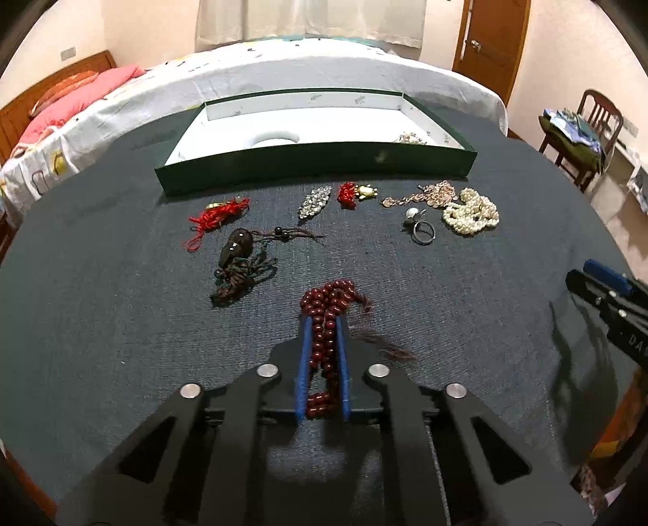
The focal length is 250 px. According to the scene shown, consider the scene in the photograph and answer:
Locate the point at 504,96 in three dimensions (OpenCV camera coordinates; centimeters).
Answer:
(183.3, -168.1, 161.7)

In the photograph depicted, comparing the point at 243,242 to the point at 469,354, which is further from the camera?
the point at 243,242

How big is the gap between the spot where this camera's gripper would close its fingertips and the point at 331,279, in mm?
35

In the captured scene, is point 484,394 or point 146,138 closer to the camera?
point 484,394

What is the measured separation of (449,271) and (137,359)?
219 mm

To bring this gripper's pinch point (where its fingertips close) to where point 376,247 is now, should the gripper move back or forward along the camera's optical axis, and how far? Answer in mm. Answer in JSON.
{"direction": "forward", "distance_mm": 43}

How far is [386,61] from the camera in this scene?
1.397 ft

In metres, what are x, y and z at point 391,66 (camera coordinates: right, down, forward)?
(0.156, -0.452, 0.432)

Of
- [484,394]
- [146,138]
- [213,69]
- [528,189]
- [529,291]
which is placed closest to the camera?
[484,394]

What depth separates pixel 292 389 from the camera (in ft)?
0.23

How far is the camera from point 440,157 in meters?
0.22

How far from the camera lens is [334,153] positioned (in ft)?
0.67

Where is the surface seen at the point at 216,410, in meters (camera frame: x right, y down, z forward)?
(-0.033, 0.046, 0.061)

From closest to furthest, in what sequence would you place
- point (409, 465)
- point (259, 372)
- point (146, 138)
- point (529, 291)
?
point (409, 465) → point (259, 372) → point (529, 291) → point (146, 138)

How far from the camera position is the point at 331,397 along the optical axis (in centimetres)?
10.8

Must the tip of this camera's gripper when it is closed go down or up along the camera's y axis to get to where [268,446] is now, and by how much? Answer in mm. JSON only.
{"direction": "down", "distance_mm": 57}

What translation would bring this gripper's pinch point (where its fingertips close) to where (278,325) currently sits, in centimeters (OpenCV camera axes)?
(-2.6, 0.2, 0.6)

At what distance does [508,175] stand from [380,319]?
0.30 meters

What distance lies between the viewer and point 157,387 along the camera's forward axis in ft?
0.35

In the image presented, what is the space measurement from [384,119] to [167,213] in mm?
317

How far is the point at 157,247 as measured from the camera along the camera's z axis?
16.7 centimetres

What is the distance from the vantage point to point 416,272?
162 millimetres

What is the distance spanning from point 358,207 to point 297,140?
12.7 cm

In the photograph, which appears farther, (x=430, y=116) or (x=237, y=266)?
(x=430, y=116)

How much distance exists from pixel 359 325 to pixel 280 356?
0.06 m

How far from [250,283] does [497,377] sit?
0.553ft

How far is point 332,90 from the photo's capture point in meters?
0.33
